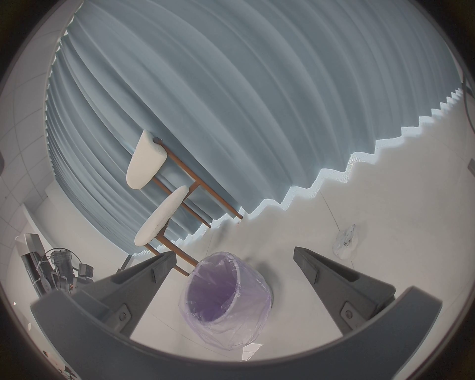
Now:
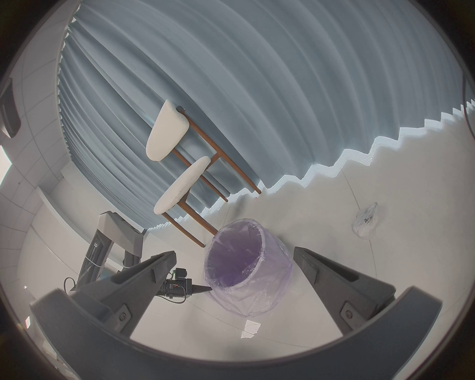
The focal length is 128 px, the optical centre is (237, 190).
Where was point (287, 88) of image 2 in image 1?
[260, 117]
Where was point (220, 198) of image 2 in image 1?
[202, 224]
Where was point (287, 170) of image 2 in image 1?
[266, 194]
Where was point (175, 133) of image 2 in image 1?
[153, 164]
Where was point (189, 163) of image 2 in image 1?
[170, 191]
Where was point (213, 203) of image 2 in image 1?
[196, 230]
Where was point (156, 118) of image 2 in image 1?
[136, 147]
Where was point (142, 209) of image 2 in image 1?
[126, 235]
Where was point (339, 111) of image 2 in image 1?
[313, 134]
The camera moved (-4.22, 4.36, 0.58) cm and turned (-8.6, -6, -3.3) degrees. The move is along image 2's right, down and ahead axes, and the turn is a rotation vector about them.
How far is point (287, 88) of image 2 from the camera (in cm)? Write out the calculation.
Match in image 1: (260, 117)
Lens distortion: too large to triangulate
Estimated depth ≈ 40.2 cm
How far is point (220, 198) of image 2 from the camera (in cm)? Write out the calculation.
Match in image 1: (202, 224)
Lens distortion: small
With the camera's turn undone = (202, 224) rotated by (8.6, 6, 3.3) degrees = (216, 202)
Shift in x = 216 - 220 = -4 px, too small to triangulate
Estimated depth ≈ 114.0 cm
